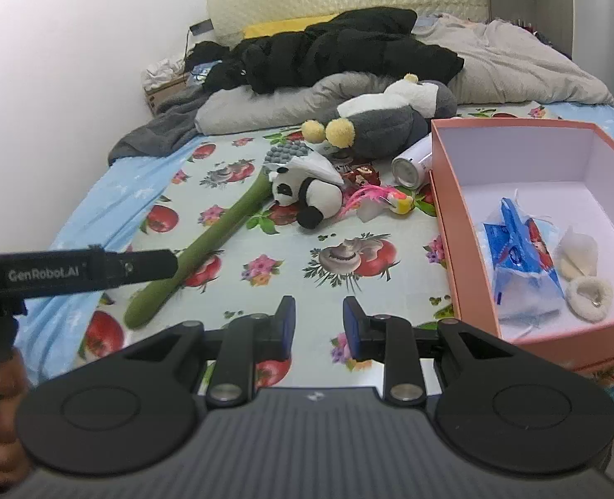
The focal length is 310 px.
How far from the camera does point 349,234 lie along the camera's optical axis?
1.433ft

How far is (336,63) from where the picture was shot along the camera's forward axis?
2.157 feet

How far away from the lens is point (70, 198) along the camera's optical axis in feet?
3.867

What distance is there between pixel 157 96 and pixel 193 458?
2.137 m

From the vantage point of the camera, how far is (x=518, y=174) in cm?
40.4

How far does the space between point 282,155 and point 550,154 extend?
0.473m

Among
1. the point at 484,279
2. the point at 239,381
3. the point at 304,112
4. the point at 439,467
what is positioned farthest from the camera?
the point at 304,112

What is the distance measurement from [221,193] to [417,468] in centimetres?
59.4

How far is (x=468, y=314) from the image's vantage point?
0.790ft

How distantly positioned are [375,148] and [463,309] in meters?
0.314

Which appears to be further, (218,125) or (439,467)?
(218,125)

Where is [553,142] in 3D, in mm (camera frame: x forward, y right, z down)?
(346, 386, -162)

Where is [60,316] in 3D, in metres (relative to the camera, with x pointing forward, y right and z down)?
(0.425, -0.453, 0.130)

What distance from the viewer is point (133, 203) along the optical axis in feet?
2.119

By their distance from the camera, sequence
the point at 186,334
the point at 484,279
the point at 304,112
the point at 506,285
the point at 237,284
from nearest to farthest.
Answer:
the point at 186,334 < the point at 484,279 < the point at 506,285 < the point at 237,284 < the point at 304,112

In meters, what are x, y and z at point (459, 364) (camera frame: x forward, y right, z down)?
(0.070, 0.040, 0.031)

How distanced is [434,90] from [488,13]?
5.473ft

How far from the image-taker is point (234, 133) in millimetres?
772

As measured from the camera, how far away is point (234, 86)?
88.9 cm

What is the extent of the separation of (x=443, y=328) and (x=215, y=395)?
0.234 feet

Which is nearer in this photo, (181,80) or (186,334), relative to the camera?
(186,334)

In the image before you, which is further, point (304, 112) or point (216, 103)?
point (216, 103)

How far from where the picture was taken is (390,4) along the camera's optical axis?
1.382 m
